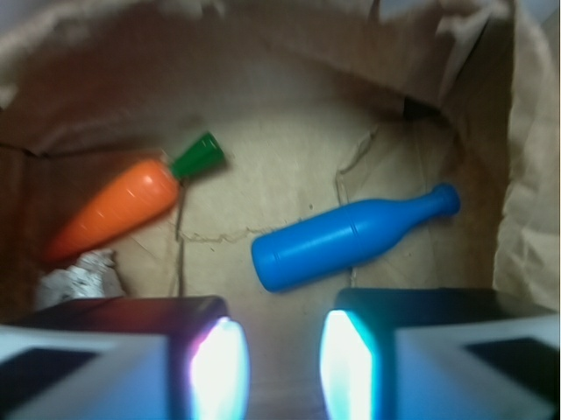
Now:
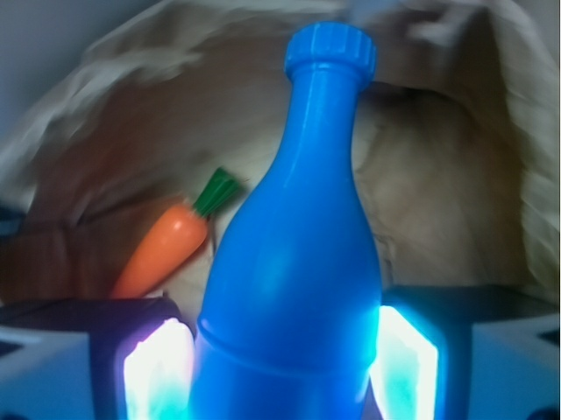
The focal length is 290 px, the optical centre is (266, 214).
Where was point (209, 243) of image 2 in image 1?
[175, 210]
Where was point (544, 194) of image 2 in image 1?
[526, 208]
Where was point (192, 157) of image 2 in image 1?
[181, 119]
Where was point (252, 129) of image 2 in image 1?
[249, 107]
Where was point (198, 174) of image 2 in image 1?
[183, 138]
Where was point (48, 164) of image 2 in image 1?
[34, 65]
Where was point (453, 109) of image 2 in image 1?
[444, 136]
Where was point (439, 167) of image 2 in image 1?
[418, 189]
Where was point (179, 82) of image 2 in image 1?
[191, 33]
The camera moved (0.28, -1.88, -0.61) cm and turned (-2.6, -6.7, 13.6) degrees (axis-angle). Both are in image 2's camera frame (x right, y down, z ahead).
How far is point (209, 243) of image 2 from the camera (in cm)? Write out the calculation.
Same point in image 1: (175, 210)
Lens distortion: small
Corrected for the turn = (175, 210) rotated by (2.6, 6.7, -13.6) degrees = (211, 214)
Shift in y = 214 - 243 = -29 px
Pixels from centre = 214 - 214 = 0 px
Depth = (focal length * move down - pixels from centre * move ahead) / shift = (290 * (-1.88) - 0 * (-0.61)) / (-29) = (-545.2 - 0) / (-29) = -545.2 / (-29) = 18.8 cm
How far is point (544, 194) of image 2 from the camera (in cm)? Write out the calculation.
Same point in image 1: (526, 208)
Lens distortion: too large to triangulate
Depth by eye ≈ 7.6 cm
